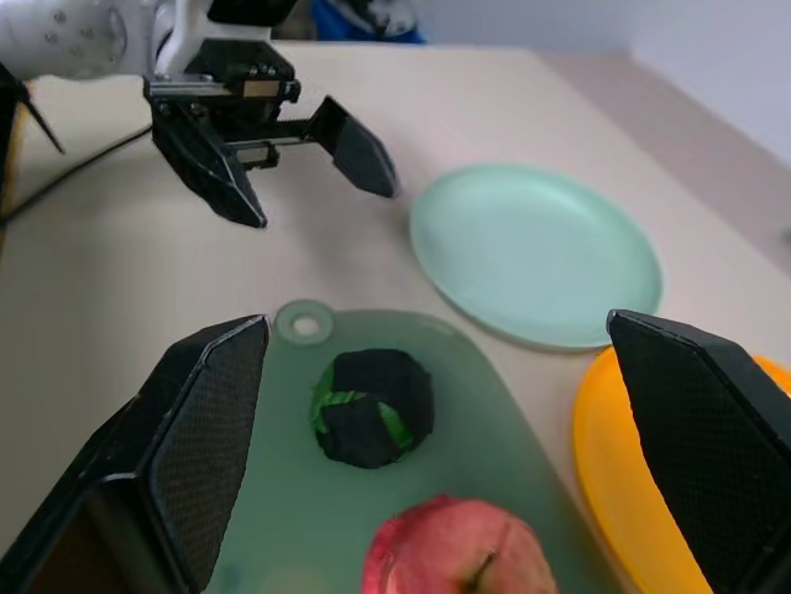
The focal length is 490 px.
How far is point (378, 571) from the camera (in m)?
0.18
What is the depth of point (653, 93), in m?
0.68
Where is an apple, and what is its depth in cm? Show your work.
Pixel: (457, 557)
Opposite edges: (371, 544), (539, 544)
Apparent span = 539 - 371 = 168 px
Real span ≈ 6.6 cm
Depth = focal length × real span / apparent span = 490 × 6.6 / 168 = 19.2 cm
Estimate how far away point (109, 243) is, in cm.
33.5
